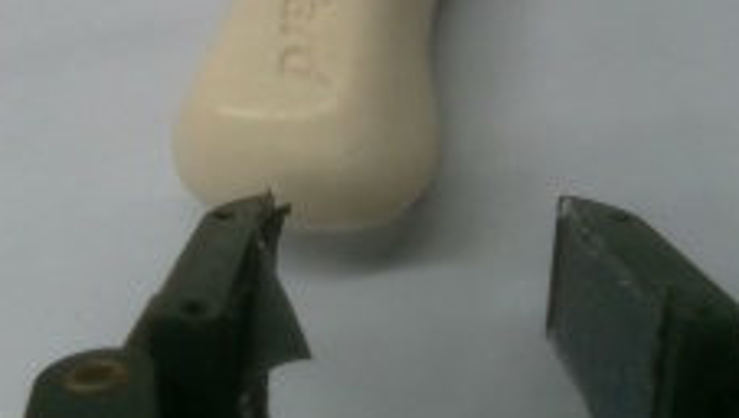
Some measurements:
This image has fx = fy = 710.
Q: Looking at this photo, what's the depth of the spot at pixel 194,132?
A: 13.7 cm
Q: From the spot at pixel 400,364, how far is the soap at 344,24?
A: 6.8 cm
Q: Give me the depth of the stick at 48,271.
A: Not in frame
